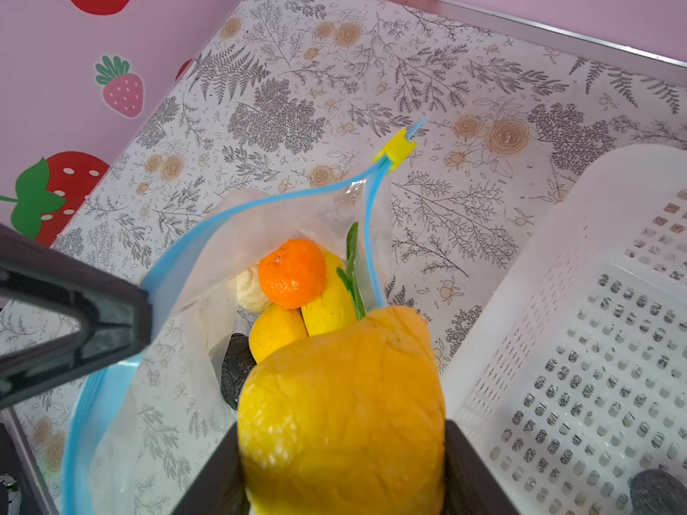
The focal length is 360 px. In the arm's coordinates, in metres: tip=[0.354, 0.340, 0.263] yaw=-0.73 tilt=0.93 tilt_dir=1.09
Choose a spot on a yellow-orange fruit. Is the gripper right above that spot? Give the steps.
Yellow-orange fruit: pixel (339, 382)
Going straight down, the gripper lands at: (342, 443)
Gap right in the image ≈ 0.005 m
Gap up in the image ≈ 0.014 m
Image right, in the arm's axes = (cos(yaw), sin(yaw)) = (cos(-0.73), sin(-0.73)) = (0.745, -0.667)
Image up, in the arm's axes = (-sin(yaw), cos(yaw)) = (0.667, 0.745)
Move = gap right * image right + gap up * image up = 0.005 * (0.745, -0.667) + 0.014 * (0.667, 0.745) = (0.013, 0.007) m
Target = tip + move = (0.354, 0.340) + (0.013, 0.007) = (0.367, 0.347) m
Length of the move = sqrt(0.013^2 + 0.007^2) = 0.015 m
Lined up (within 0.02 m)? 0.015 < 0.02, so yes
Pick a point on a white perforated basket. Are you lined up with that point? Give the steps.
White perforated basket: pixel (589, 214)
Going straight down, the gripper lands at: (342, 443)
Gap right in the image ≈ 0.123 m
Gap up in the image ≈ 0.119 m
Image right, in the arm's axes = (cos(yaw), sin(yaw)) = (cos(-0.73), sin(-0.73)) = (0.745, -0.667)
Image up, in the arm's axes = (-sin(yaw), cos(yaw)) = (0.667, 0.745)
Move = gap right * image right + gap up * image up = 0.123 * (0.745, -0.667) + 0.119 * (0.667, 0.745) = (0.171, 0.007) m
Target = tip + move = (0.354, 0.340) + (0.171, 0.007) = (0.525, 0.347) m
Length of the move = sqrt(0.171^2 + 0.007^2) = 0.171 m
Lined up (within 0.02 m)? 0.171 >= 0.02, so no
